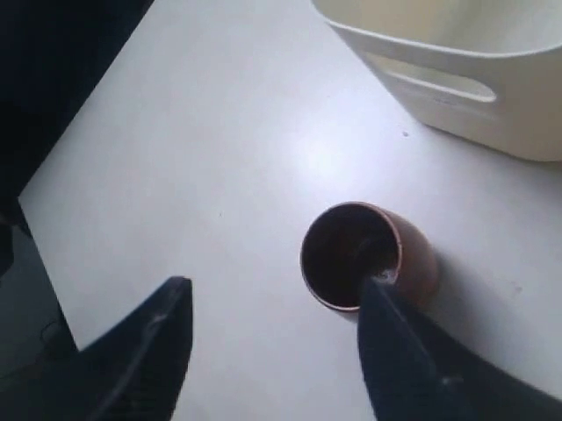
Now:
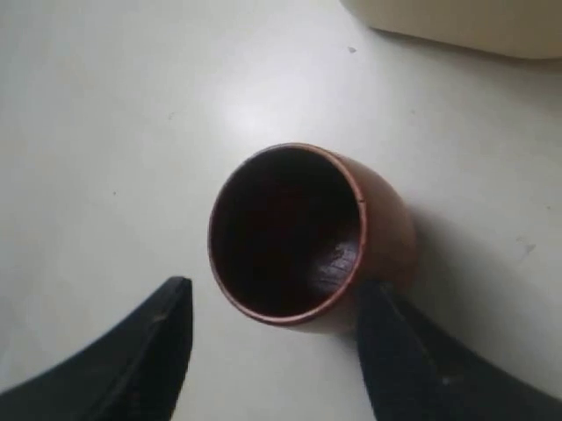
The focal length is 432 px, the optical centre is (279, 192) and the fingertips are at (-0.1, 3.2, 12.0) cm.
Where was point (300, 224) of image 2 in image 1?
[358, 253]
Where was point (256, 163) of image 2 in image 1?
[334, 211]
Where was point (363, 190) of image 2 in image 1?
[401, 236]
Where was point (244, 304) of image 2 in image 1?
[320, 296]
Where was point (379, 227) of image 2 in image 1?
[410, 262]
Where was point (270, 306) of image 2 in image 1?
[334, 300]
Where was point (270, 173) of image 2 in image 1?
[342, 218]
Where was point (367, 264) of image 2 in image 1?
[400, 282]
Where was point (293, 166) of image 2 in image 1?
[357, 216]
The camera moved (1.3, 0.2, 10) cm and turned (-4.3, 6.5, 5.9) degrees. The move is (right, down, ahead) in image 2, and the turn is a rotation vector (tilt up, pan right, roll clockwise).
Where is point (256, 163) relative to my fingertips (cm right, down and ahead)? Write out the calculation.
Same point in image 1: (334, 211)
Lens distortion: small
Corrected for the turn = (334, 211) rotated by (4.3, -6.5, -5.9) degrees = (285, 175)
Shift in x = 285 - 256 = 29 px
Pixels from centre = 285 - 279 = 6 px
Depth = (focal length * move right - pixels from centre * move ahead) / shift = (432 * 1.3 - 6 * 10) / 29 = (561.6 - 60) / 29 = 501.6 / 29 = 17.3 cm
Right of the camera = (x - centre x) * depth / focal length = (256 - 279) * 17.3 / 432 = -0.9 cm
Down from the camera = (y - centre y) * depth / focal length = (163 - 192) * 17.3 / 432 = -1.2 cm
From the fingertips = (right, down, depth) - fingertips = (-0.9, -1.2, 17.3) - (-0.1, 3.2, 12.0) = (-0.8, -4.4, 5.3) cm
Between the fingers? no
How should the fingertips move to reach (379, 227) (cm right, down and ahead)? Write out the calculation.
Same point in image 1: (410, 262)
Lens distortion: small
Corrected for the turn = (410, 262) rotated by (4.3, -6.5, -5.9) degrees = (362, 217)
Shift in x = 362 - 379 = -17 px
Pixels from centre = 362 - 279 = 83 px
Depth = (focal length * move right - pixels from centre * move ahead) / shift = (432 * 1.3 - 83 * 10) / (-17) = (561.6 - 830) / (-17) = -268.4 / (-17) = 15.8 cm
Right of the camera = (x - centre x) * depth / focal length = (379 - 279) * 15.8 / 432 = 3.7 cm
Down from the camera = (y - centre y) * depth / focal length = (227 - 192) * 15.8 / 432 = 1.3 cm
From the fingertips = (right, down, depth) - fingertips = (3.7, 1.3, 15.8) - (-0.1, 3.2, 12.0) = (3.8, -1.9, 3.8) cm
Between the fingers? no
